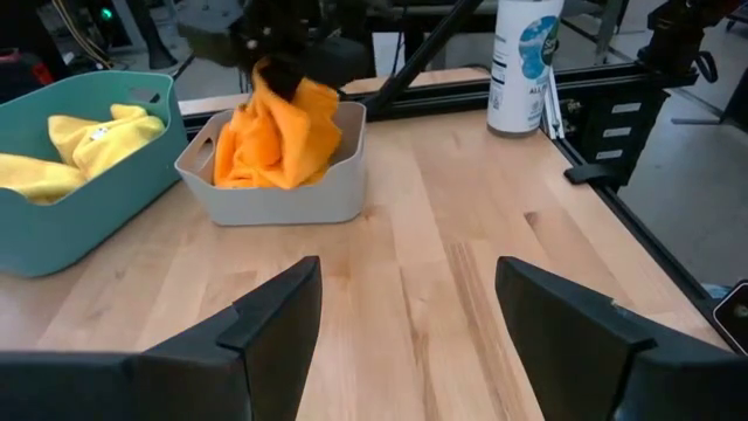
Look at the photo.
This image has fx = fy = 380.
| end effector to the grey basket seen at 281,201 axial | 28.2cm. |
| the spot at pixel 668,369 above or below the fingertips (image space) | Below. |
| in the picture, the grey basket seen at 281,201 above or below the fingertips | Above. |
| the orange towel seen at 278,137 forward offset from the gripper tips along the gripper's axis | 27.7cm. |
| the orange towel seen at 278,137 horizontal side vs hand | Left. |
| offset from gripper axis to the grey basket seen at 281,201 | Left by 11.2cm, down by 6.8cm. |
